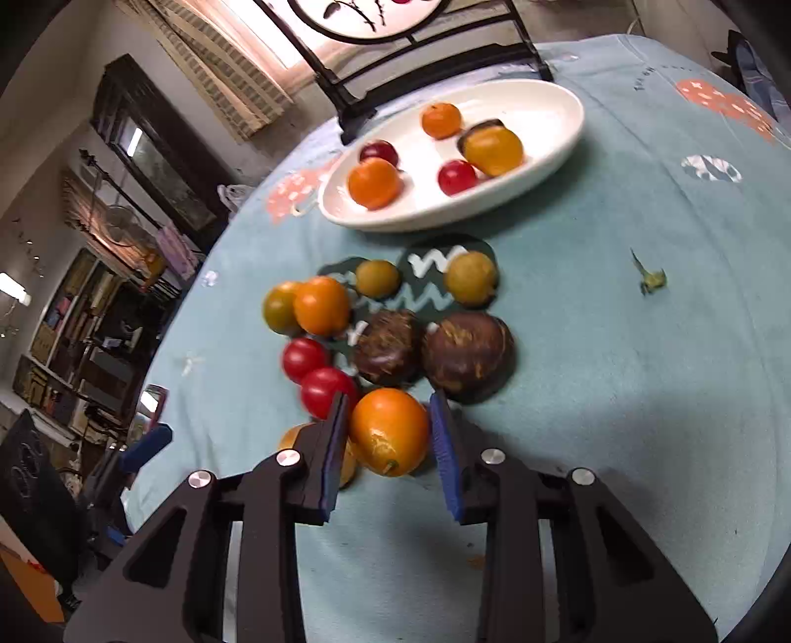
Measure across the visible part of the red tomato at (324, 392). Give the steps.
Physical size ≈ 3.0 cm
Endpoints: (302, 401), (354, 381)
Size in pixels = sqrt((354 - 302)^2 + (401 - 381)^2) = 56 px
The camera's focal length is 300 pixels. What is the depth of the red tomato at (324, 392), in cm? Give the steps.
Distance from the camera = focal length * physical size / size in pixels = 300 * 3.0 / 56 = 16.1 cm
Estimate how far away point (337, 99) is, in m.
0.43
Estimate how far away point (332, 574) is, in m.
0.11
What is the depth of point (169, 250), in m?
1.59
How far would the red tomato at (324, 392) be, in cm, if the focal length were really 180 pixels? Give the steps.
Distance from the camera = focal length * physical size / size in pixels = 180 * 3.0 / 56 = 9.6 cm
